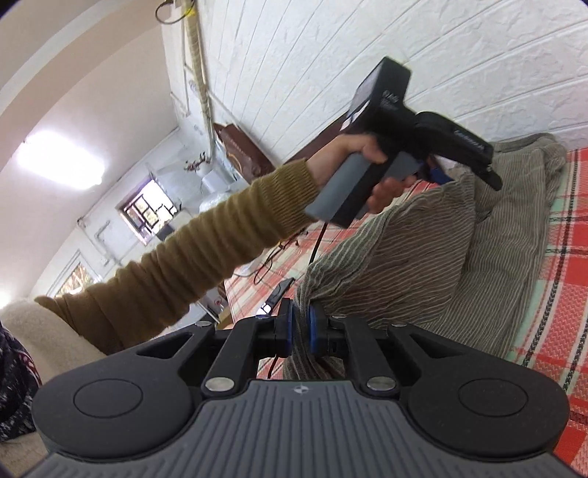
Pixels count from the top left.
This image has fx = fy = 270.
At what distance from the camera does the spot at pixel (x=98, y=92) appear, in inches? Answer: roughly 45.6 inches
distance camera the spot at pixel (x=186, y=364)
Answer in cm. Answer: roughly 6.4 centimeters
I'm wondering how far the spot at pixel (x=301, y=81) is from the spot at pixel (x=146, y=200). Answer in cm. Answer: roughly 239.6 centimeters
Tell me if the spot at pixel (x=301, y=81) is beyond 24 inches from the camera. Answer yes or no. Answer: yes
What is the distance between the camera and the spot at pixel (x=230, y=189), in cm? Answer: roughly 172.6 centimeters
